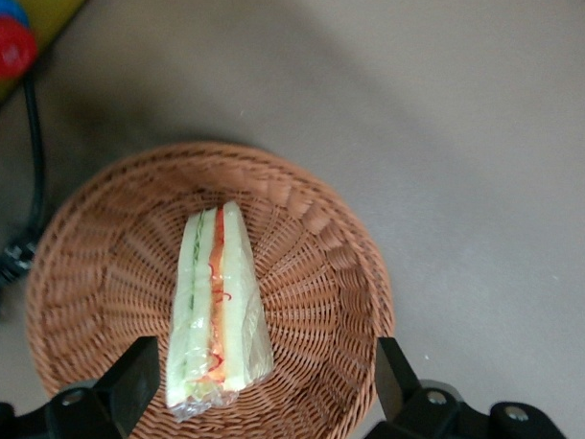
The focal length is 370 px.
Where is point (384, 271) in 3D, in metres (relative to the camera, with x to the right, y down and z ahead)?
(0.070, 0.040, 0.284)

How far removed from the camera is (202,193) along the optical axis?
0.325 meters

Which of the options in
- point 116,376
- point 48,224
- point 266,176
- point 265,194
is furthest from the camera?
point 48,224

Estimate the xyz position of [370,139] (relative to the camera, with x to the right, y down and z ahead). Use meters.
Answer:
(0.069, -0.070, 0.327)

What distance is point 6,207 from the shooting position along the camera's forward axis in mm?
337

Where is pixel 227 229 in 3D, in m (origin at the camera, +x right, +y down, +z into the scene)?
(-0.050, 0.008, 0.290)

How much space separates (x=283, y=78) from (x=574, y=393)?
1.334 feet

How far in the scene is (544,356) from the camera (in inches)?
13.78

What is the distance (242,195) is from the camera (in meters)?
0.324

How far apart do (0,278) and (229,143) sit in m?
0.237

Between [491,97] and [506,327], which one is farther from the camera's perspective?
[506,327]

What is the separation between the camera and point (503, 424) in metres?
0.090

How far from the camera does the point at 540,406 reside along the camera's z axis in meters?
0.357

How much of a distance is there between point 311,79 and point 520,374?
341mm

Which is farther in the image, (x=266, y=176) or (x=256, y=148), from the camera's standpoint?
(x=256, y=148)

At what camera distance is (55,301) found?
11.98 inches

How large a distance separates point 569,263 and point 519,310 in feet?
0.204

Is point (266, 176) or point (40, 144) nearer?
point (266, 176)

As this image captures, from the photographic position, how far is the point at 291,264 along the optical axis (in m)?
0.327

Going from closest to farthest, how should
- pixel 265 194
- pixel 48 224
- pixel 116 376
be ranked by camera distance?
pixel 116 376, pixel 265 194, pixel 48 224

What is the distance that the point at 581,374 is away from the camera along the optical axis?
13.85 inches

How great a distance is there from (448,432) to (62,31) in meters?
0.389

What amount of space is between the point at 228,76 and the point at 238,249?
152 mm
